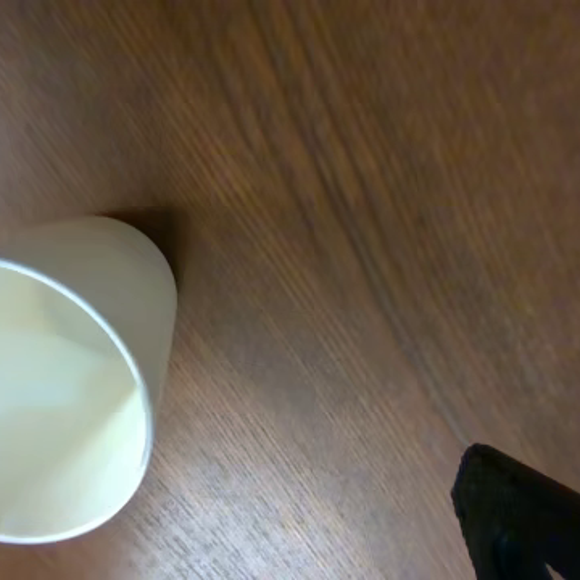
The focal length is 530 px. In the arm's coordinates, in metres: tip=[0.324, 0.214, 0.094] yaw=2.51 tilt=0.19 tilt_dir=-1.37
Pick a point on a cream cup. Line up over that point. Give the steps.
Cream cup: at (2, 395)
Where the gripper would land: (249, 295)
Error right in the image ≈ -0.070 m
Error up in the image ≈ -0.019 m
Image right, in the arm's axes = (cos(yaw), sin(yaw)) = (cos(2.51), sin(2.51)) = (-0.807, 0.590)
Image up, in the arm's axes = (-sin(yaw), cos(yaw)) = (-0.590, -0.807)
Move = error right × image right + error up × image up = -0.070 × (-0.807, 0.590) + (-0.019) × (-0.590, -0.807) = (0.068, -0.026) m
Target = tip + move = (0.324, 0.214) + (0.068, -0.026) = (0.392, 0.188) m
Length of the move = √(0.068² + (-0.026)²) = 0.073 m
Lined up to begin with (within 0.02 m)? 0.073 ≥ 0.02, so no
